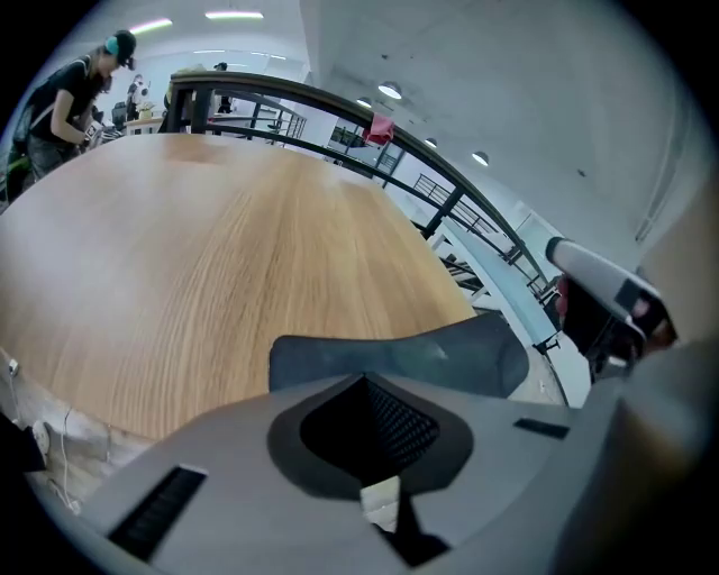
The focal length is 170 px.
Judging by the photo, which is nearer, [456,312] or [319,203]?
[456,312]

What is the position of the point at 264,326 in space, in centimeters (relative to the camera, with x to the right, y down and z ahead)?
(-6.8, 2.8, 10.9)

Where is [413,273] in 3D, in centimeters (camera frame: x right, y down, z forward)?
(8.1, -2.1, 25.0)

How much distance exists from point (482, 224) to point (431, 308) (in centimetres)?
539.0

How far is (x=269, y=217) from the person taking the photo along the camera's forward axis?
0.627 ft

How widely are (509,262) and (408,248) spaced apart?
6.458 feet

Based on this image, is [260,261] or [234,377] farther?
[260,261]

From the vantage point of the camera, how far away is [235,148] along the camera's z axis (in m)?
0.331

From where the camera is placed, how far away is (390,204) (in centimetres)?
48.0

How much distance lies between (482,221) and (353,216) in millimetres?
5371

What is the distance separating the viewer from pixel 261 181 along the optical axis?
0.250 m

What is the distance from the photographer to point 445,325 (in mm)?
199

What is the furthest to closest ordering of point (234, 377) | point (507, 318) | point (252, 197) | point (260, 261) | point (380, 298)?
1. point (507, 318)
2. point (252, 197)
3. point (380, 298)
4. point (260, 261)
5. point (234, 377)

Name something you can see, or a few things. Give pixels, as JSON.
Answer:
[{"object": "black railing", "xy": [337, 111]}, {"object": "mat", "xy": [393, 356]}]

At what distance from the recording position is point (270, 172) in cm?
29.3

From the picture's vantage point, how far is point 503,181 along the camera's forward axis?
10.927ft

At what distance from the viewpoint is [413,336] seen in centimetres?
16.3

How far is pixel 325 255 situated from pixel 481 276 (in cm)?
76.4
